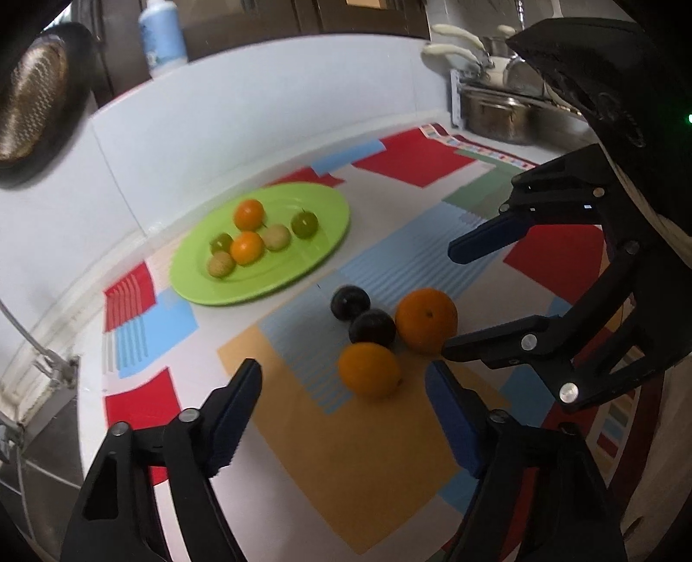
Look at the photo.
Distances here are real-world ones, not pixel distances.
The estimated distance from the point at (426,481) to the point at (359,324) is 10 cm.
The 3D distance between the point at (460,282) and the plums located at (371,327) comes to 9 cm.
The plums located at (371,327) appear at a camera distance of 16 cm.
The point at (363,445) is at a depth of 13 cm.
